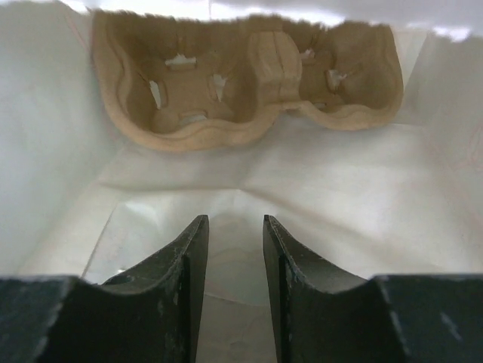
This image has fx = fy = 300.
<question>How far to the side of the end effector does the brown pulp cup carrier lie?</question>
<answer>Probably 0.012 meters to the right.</answer>
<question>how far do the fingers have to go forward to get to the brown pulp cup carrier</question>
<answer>About 0.104 meters along the axis.</answer>
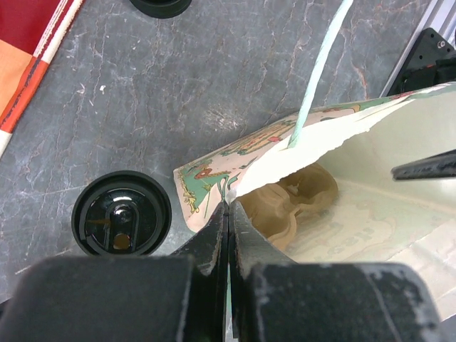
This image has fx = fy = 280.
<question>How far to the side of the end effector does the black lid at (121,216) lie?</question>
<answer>Probably 0.099 meters to the left.</answer>
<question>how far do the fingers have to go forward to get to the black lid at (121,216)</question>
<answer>About 0.049 meters along the axis.</answer>
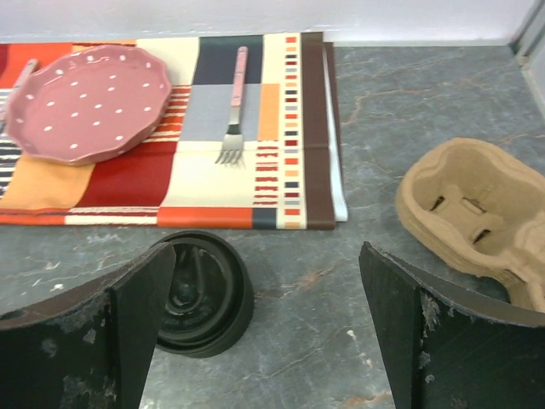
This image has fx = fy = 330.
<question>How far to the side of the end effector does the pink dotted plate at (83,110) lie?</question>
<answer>Probably 0.227 meters to the left.</answer>
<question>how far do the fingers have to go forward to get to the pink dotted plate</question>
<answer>About 0.274 meters along the axis.</answer>
